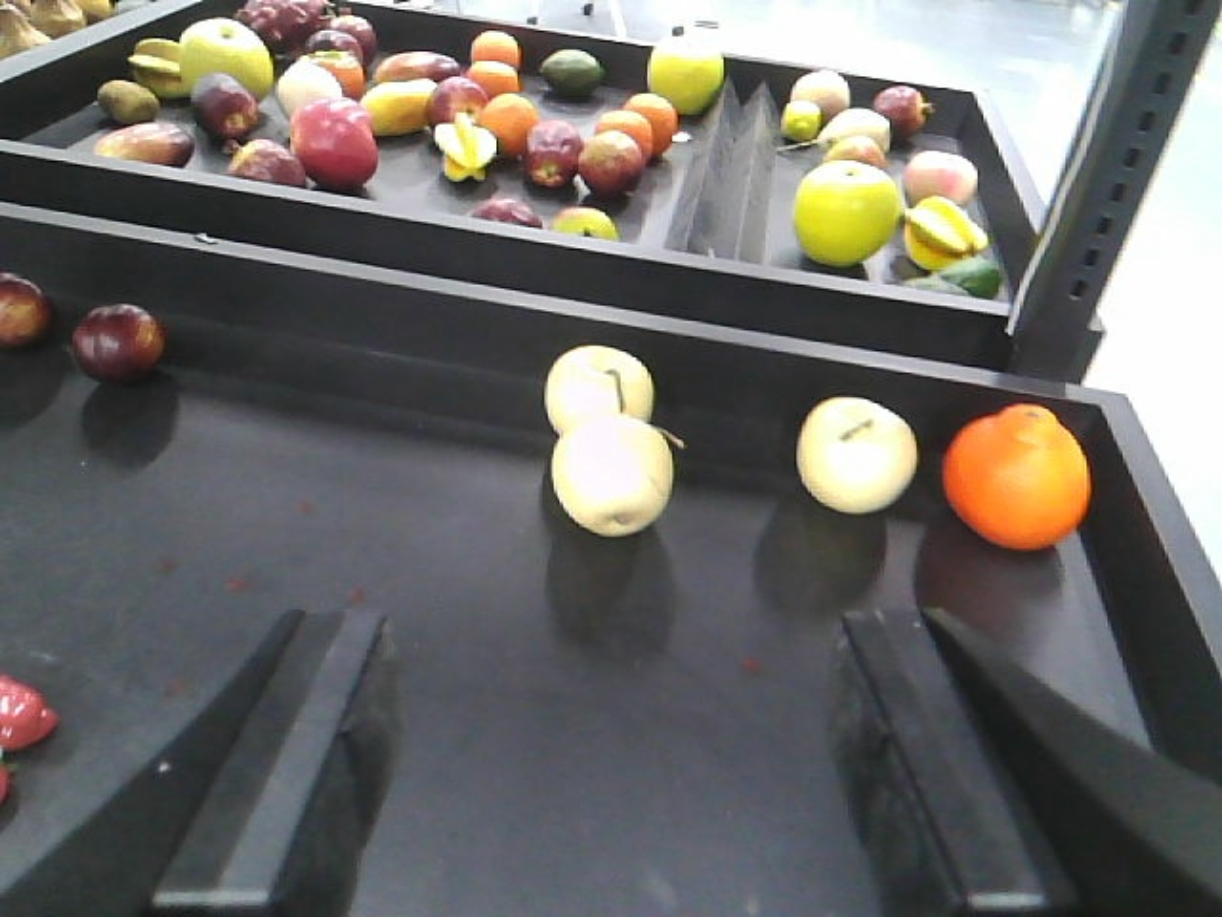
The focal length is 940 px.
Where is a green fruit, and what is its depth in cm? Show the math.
Position in the image: (569, 71)
Edges: (553, 54), (592, 93)
Size in pixels = √((592 − 553)² + (93 − 54)²) = 55 px
Actual size ≈ 7.8 cm
Distance = focal length × actual size / size in pixels = 940 × 7.8 / 55 = 133.3 cm
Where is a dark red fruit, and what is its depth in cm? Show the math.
Position in the image: (117, 339)
Edges: (118, 304), (118, 381)
Size in pixels = 381 − 304 = 77 px
Actual size ≈ 5.9 cm
Distance = focal length × actual size / size in pixels = 940 × 5.9 / 77 = 72.0 cm
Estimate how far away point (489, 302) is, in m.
0.77
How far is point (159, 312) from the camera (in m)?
0.82
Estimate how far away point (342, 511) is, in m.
0.65
